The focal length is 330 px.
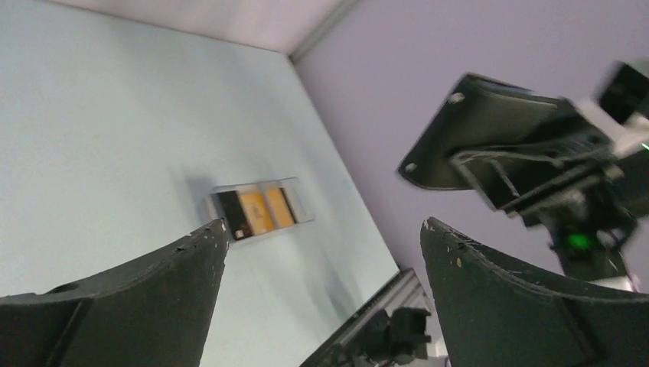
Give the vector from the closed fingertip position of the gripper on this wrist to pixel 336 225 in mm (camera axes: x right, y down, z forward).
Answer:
(24, 78, 630)

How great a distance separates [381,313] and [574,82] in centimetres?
62.4

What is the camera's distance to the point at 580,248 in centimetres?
33.6

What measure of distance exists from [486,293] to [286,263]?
0.563 meters

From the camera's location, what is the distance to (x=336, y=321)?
64.6 centimetres

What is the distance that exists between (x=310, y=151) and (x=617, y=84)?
63.7 centimetres

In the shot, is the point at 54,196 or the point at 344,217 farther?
the point at 344,217

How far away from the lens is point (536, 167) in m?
0.272

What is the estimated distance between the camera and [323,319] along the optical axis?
625 mm

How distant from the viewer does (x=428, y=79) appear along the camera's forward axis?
80.8cm

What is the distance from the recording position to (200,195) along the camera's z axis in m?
0.558

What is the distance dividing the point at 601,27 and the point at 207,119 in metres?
0.771

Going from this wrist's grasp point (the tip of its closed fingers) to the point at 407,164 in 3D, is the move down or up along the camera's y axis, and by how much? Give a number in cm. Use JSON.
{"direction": "up", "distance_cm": 3.5}

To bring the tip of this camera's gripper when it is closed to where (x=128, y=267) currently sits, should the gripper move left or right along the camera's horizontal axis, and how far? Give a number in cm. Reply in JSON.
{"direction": "left", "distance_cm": 5.3}

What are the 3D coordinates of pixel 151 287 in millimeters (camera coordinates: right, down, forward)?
(-45, 27, 84)

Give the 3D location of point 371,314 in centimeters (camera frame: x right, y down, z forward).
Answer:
(9.7, 28.4, 71.2)

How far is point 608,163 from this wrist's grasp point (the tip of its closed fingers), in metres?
0.254

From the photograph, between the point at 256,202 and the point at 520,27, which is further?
the point at 520,27

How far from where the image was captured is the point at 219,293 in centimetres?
50.5

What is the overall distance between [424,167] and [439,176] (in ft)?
0.061

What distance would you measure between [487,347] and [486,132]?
0.191 metres

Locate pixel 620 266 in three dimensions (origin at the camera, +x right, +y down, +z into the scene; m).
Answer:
(0.294, 0.083, 0.327)

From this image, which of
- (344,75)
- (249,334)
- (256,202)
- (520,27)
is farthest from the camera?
(344,75)

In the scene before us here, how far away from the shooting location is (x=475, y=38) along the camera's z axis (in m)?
0.734

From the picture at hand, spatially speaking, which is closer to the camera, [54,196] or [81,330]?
[81,330]

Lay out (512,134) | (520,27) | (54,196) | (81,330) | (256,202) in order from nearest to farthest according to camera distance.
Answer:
1. (81,330)
2. (512,134)
3. (54,196)
4. (256,202)
5. (520,27)

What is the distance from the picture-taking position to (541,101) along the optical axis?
0.244 meters
